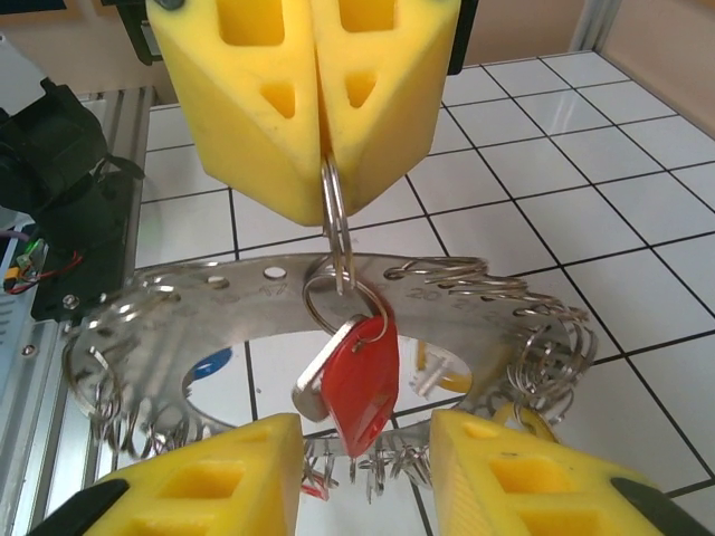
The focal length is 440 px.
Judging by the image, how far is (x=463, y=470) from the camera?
0.066 meters

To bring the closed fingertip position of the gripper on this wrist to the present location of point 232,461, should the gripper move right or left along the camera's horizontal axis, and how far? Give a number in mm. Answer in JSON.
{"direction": "left", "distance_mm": 22}

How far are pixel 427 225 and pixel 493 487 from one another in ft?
1.346

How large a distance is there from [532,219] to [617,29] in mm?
492

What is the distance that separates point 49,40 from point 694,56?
2.870ft

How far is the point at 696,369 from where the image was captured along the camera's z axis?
1.155 feet

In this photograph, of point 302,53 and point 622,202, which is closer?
point 302,53

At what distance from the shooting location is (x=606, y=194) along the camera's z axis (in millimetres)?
489

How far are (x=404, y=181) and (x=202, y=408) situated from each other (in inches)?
12.60

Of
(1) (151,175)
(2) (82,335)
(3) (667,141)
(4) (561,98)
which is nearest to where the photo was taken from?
(2) (82,335)

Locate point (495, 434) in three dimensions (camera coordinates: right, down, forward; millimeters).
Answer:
(24, 28, 77)

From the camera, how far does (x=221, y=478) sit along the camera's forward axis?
0.071m

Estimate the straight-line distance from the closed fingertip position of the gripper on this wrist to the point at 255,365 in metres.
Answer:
0.281

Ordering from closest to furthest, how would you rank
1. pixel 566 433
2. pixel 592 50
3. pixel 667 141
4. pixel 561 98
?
pixel 566 433 < pixel 667 141 < pixel 561 98 < pixel 592 50

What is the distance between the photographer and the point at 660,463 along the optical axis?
1.004 ft

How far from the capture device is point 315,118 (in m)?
0.066

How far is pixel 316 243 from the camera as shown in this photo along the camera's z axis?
0.445m

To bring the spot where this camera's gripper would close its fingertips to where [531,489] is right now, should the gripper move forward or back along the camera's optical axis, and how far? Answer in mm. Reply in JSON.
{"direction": "back", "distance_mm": 21}

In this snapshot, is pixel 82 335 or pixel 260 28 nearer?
pixel 260 28

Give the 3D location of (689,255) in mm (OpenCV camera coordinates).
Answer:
(327, -17, 430)

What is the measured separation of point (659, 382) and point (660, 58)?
1.826 feet

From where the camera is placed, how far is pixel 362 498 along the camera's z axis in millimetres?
294

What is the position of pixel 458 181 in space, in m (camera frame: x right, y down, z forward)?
(0.116, -0.105, 0.505)

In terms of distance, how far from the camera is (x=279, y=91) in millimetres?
67

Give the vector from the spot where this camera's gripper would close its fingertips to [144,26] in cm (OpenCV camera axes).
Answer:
(-6.3, -10.5, 3.2)

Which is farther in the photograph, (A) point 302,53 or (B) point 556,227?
(B) point 556,227
